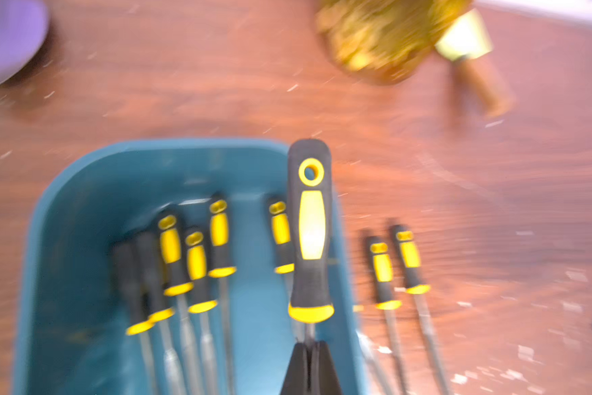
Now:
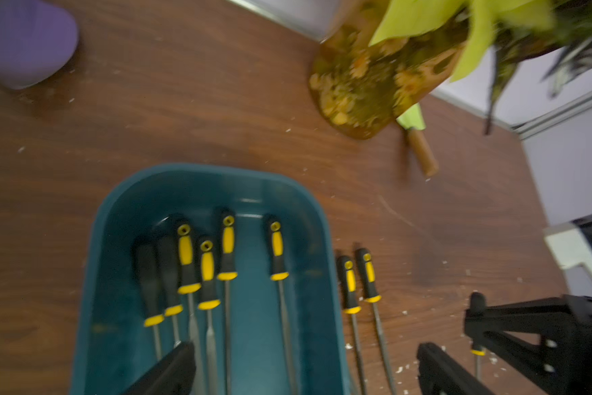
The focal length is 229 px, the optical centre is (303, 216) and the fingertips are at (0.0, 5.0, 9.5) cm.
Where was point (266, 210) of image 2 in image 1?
[266, 190]
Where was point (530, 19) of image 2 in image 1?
out of view
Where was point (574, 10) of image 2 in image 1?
out of view
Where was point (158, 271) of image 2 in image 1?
[140, 272]
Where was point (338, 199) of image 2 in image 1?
[362, 165]
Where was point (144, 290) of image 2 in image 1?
[125, 295]
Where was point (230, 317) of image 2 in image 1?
[231, 320]
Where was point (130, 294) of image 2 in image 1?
[113, 300]
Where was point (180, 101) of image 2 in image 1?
[162, 75]
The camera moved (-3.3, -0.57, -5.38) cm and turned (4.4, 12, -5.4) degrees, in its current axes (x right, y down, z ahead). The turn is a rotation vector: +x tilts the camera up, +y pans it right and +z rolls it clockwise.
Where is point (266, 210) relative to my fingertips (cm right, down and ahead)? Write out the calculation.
Match in image 1: (266, 190)
Lens distortion: small
Corrected for the turn = (266, 190) rotated by (-4.4, -12, 5.4) degrees = (217, 201)
Parallax in x = 217 - 266 = -49 px
Pixels from centre = 217 - 303 = -86 px
Depth = (focal length · move right - pixels from centre · move ahead) / parallax = (229 · (-3.3) - (-86) · (-5.38)) / (-49) = (-755.7 - 462.68) / (-49) = -1218.38 / (-49) = 24.9 cm
Right of the camera = (x - centre x) · depth / focal length = (266 - 303) · 24.9 / 229 = -4.0 cm
Down from the camera = (y - centre y) · depth / focal length = (210 - 216) · 24.9 / 229 = -0.7 cm
From the fingertips = (right, down, depth) - fingertips = (-4.0, -0.7, 24.9) - (0.0, 5.0, 9.5) = (-4.0, -5.7, 15.4) cm
Would closing now pinch that exact spot? no
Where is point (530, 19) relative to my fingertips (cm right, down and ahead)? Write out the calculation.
Match in image 1: out of view, so can't triangulate
Estimated depth ≈ 13.4 cm
Right of the camera ≈ 13.3 cm
Down from the camera ≈ -10.8 cm
From the fingertips = (right, down, depth) - fingertips = (13.3, -10.8, 13.4) - (0.0, 5.0, 9.5) = (13.3, -15.8, 3.9) cm
Would closing now pinch that exact spot? no
